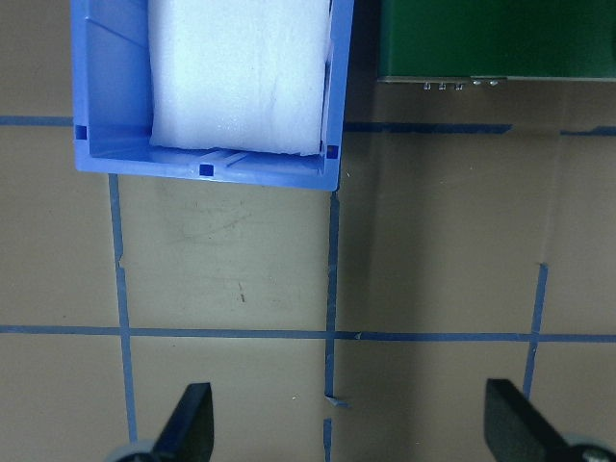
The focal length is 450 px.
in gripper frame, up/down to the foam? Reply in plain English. The up/down offset of the foam from the tool axis, in the gripper's frame, is 0.185 m up.
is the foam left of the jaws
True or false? true
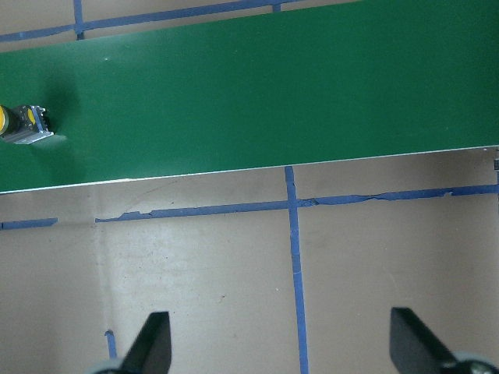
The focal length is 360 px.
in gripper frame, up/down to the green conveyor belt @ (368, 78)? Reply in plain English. The up/down offset of the green conveyor belt from the tool axis, in the gripper's frame, is 0.141 m up.
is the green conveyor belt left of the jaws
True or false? false
